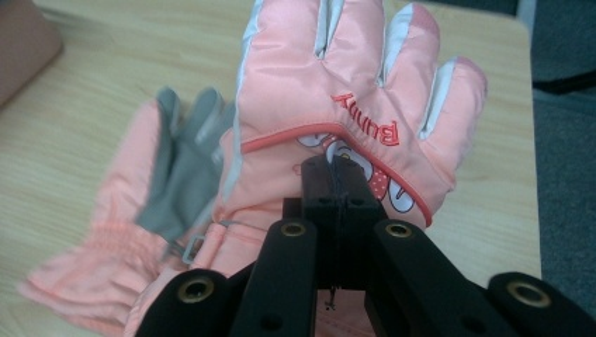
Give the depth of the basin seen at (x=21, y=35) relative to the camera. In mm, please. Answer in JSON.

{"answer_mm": 321}

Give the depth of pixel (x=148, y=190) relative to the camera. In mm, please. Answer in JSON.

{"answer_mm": 230}

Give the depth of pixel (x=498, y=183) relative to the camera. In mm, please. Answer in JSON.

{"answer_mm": 270}

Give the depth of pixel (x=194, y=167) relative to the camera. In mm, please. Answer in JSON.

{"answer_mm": 246}

